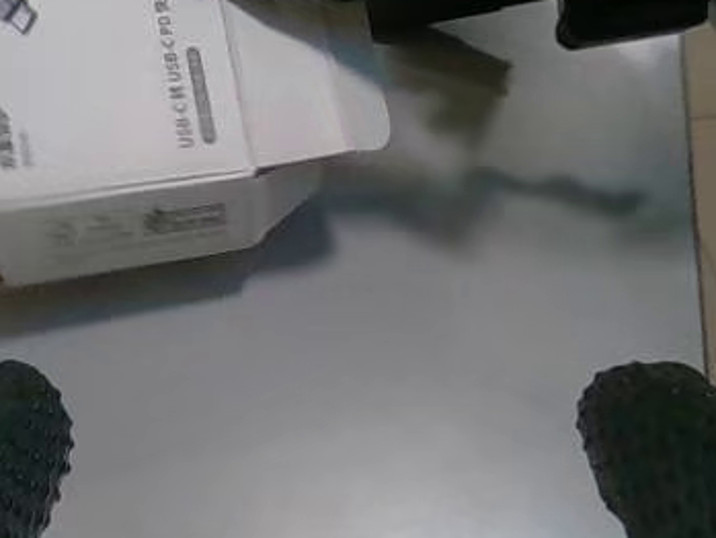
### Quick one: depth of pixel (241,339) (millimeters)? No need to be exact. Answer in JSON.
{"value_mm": 179}

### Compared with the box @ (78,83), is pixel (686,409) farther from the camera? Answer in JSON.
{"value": false}

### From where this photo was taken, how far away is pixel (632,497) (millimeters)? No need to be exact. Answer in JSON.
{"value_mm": 94}

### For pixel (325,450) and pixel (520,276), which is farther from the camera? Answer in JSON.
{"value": "pixel (520,276)"}

